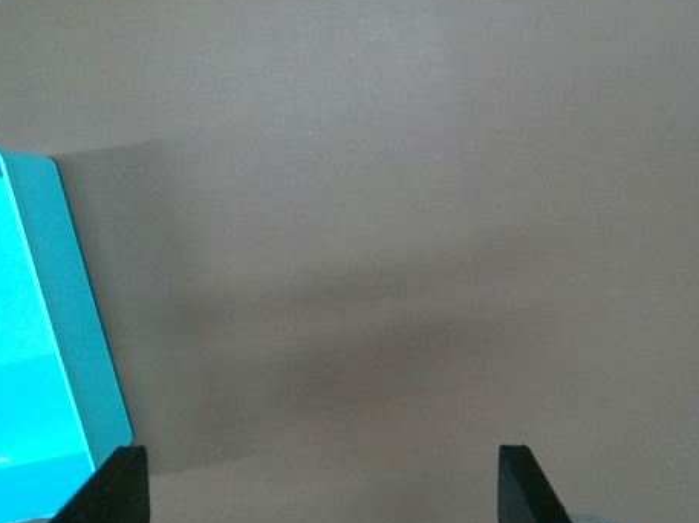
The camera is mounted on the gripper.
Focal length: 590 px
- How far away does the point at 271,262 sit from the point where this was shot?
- ~58.2 cm.
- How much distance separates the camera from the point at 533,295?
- ~58.8 cm.
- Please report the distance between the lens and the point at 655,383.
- ~60.7 cm.
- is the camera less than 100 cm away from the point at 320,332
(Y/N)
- Y.
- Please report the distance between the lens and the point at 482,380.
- ~60.7 cm.
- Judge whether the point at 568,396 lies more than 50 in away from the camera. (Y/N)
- N.
